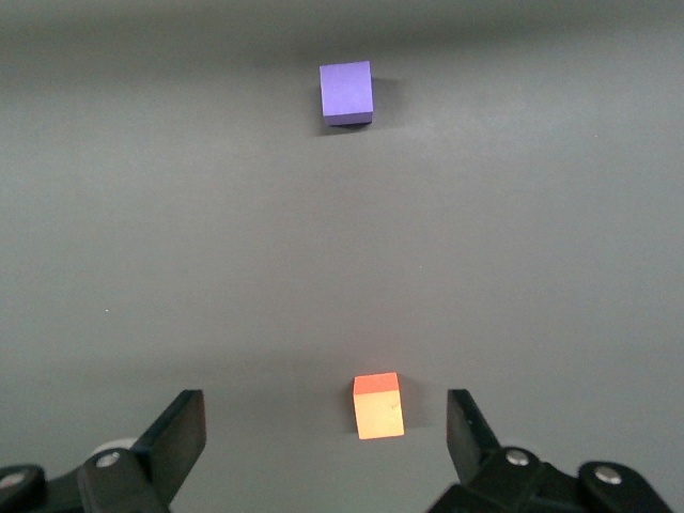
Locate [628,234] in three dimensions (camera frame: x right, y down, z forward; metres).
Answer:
(0.393, -0.033, 0.567)

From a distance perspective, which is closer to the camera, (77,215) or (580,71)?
(580,71)

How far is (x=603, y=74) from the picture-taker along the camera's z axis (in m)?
0.548

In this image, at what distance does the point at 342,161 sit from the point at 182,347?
0.361 meters

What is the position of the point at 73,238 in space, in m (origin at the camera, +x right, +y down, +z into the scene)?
(-0.400, -0.028, 0.604)

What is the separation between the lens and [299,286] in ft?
1.955

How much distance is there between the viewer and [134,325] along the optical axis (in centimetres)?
61.3

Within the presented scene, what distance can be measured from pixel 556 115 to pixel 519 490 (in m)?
0.579

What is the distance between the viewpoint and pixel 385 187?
576mm

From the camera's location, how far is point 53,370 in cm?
62.6

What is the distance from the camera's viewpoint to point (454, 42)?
0.553 m

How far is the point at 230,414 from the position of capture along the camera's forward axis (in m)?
0.621

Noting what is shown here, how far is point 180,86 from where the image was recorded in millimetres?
575

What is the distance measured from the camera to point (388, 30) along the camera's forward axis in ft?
1.821

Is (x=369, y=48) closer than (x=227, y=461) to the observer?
Yes

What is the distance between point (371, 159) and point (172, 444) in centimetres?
49.6

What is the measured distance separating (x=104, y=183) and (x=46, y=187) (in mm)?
88

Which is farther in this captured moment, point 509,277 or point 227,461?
point 227,461

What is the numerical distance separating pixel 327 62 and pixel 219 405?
0.520 m

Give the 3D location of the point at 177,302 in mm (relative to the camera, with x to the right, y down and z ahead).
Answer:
(-245, 66, 607)

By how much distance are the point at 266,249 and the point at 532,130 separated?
40.2 centimetres
